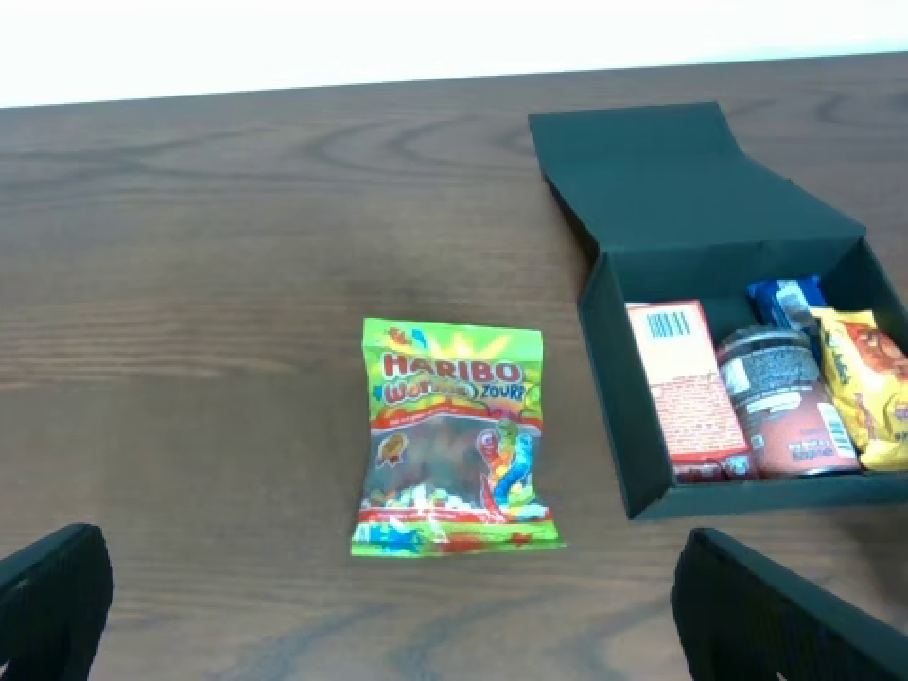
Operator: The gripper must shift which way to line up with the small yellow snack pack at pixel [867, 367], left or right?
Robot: Right
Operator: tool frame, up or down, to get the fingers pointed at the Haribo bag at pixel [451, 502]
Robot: Down
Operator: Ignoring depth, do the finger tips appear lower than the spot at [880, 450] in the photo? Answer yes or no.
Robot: Yes
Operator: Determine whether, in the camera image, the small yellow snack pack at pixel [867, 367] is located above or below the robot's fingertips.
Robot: Above
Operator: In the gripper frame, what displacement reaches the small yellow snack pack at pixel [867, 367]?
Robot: 316 mm right, 119 mm down and 282 mm forward
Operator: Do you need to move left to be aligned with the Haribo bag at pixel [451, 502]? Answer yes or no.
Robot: No
